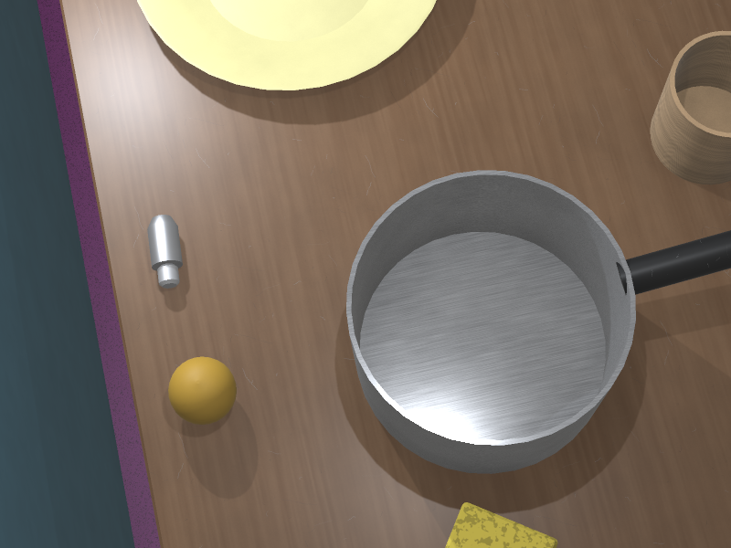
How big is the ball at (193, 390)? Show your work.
Physical span ≈ 4.2 cm
Edges: (168, 390), (236, 390)
Apparent span = 236 − 168 = 68 px
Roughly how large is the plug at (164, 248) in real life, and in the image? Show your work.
Physical span ≈ 5.0 cm
Edges: (160, 214), (170, 288)
Apparent span = √((170 − 160)² + (288 − 214)²) = 75 px
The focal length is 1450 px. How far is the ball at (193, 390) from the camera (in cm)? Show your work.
Distance = focal length × physical span ÷ apparent span = 1450 × 4.2 ÷ 68 = 89.6 cm
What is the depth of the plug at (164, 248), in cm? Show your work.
Distance = focal length × physical span ÷ apparent span = 1450 × 5.0 ÷ 75 = 96.7 cm
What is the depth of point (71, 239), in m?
1.85
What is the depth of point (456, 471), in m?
0.92
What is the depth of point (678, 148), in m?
0.95
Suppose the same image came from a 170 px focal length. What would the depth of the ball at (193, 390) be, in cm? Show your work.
Distance = focal length × physical span ÷ apparent span = 170 × 4.2 ÷ 68 = 10.5 cm
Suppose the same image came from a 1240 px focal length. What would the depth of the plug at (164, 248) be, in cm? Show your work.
Distance = focal length × physical span ÷ apparent span = 1240 × 5.0 ÷ 75 = 82.7 cm
